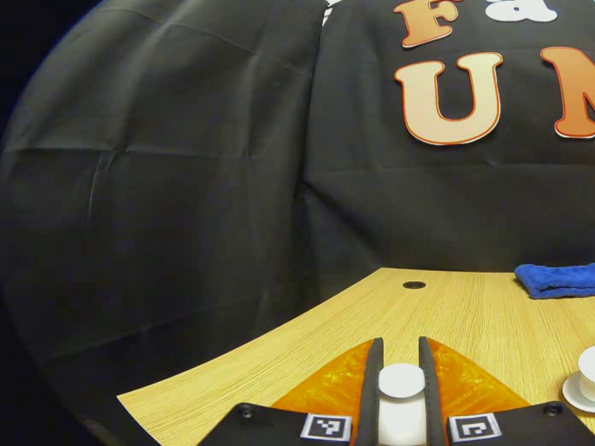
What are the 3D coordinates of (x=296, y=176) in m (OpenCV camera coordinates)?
(-0.009, -0.169, 0.880)

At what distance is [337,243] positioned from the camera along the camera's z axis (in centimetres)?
91.2

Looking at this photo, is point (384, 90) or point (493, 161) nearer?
point (493, 161)

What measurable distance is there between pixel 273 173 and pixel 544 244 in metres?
0.793

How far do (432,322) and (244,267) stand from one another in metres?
0.487

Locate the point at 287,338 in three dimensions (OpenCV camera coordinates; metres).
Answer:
(-0.029, 0.206, 0.406)

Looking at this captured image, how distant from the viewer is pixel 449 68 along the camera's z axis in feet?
1.990

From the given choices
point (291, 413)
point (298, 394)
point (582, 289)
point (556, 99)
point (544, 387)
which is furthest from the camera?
point (556, 99)

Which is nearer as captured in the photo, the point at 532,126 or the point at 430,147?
the point at 532,126

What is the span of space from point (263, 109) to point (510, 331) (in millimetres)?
873

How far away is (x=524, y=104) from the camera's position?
0.464 m

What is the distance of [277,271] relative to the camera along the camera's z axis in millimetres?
796

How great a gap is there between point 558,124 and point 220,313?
1021 mm

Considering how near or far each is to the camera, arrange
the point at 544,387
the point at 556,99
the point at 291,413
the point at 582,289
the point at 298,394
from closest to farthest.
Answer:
1. the point at 291,413
2. the point at 298,394
3. the point at 544,387
4. the point at 582,289
5. the point at 556,99

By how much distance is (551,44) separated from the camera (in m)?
0.351

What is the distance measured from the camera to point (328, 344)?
375 millimetres

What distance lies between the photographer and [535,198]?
48.5cm

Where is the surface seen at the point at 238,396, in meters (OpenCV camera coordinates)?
(-0.093, 0.221, 0.257)

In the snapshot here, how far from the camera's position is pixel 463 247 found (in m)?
0.642

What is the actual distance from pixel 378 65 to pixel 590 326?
103.1cm

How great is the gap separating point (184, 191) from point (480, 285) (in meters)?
0.750

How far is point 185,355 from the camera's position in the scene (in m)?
0.554

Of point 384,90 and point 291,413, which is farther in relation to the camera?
point 384,90
